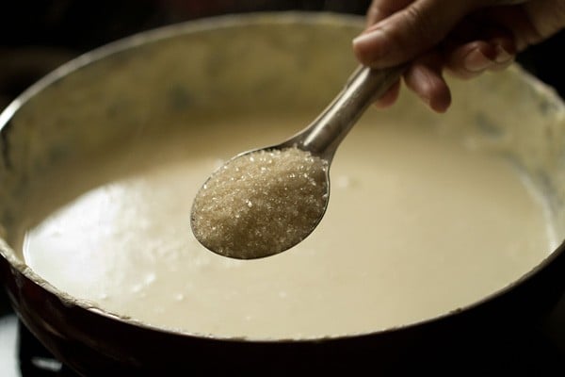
Who's closer to the camera, the surface at (476,132) or the spoon located at (282,179)?
Answer:
the spoon located at (282,179)
Give me the depth of the metal spoon located at (317,147).
Answer:
approximately 34.3 cm
What depth does the camera see the spoon handle located at (346,109) at?
Answer:
approximately 34.6 cm
